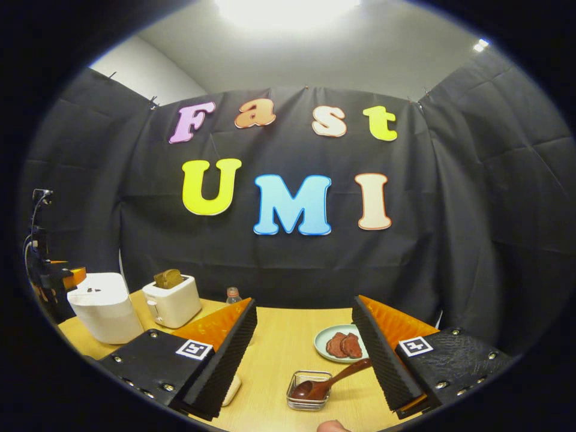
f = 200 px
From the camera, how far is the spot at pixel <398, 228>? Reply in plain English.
From the lens, the spot at pixel <398, 228> is about 80.5 cm away.

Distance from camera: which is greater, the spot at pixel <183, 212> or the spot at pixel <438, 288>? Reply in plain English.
Checking the spot at pixel <183, 212> against the spot at pixel <438, 288>, the farther from the camera turns out to be the spot at pixel <183, 212>.

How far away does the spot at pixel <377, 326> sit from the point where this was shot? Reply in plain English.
The camera sees the spot at pixel <377, 326> at a depth of 8.6 cm.

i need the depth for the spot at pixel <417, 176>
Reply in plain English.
The camera's distance to the spot at pixel <417, 176> comes out to 81.2 cm.

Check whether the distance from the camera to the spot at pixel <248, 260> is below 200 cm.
yes

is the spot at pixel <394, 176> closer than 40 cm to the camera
no

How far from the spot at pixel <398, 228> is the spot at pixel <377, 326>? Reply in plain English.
The spot at pixel <377, 326> and the spot at pixel <398, 228> sit about 86.3 cm from each other.

